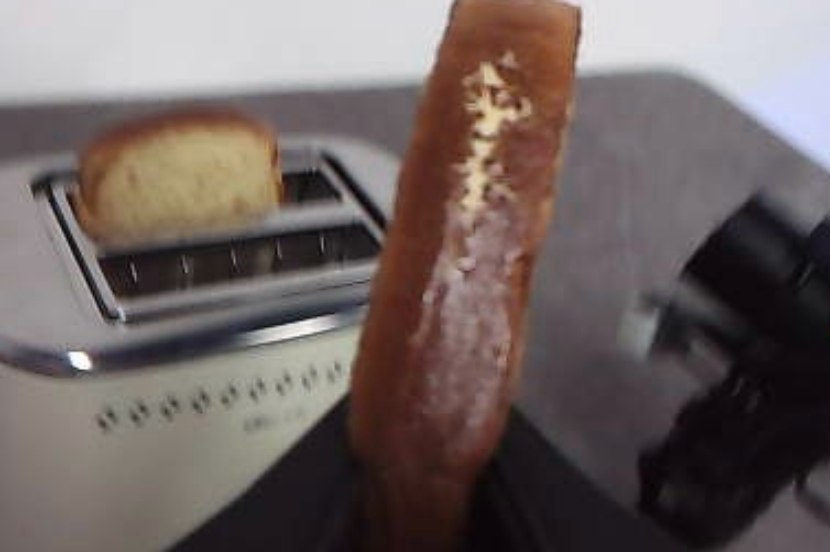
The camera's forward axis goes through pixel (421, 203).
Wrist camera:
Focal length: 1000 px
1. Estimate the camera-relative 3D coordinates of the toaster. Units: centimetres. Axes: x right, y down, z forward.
-12.3, 7.6, 42.0
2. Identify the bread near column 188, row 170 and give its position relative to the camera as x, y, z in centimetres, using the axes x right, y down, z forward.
-11.7, -1.7, 50.0
